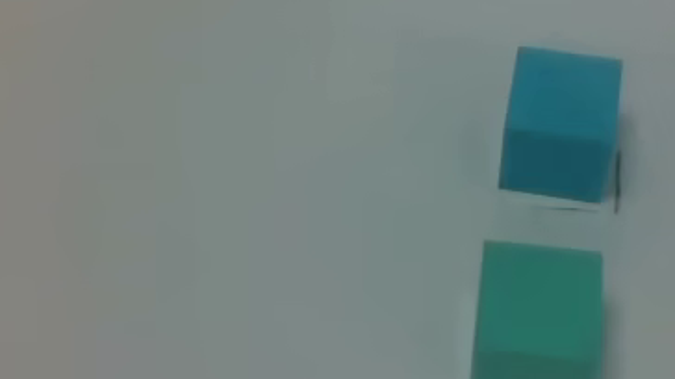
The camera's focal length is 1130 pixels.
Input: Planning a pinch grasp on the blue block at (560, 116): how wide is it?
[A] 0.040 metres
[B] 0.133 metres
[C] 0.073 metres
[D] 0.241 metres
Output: A
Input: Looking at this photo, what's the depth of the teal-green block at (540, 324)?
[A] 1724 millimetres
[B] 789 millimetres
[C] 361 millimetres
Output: C
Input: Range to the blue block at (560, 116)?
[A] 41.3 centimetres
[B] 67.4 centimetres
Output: A
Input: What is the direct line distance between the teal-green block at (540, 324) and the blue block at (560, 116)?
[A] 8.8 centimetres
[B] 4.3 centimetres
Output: A
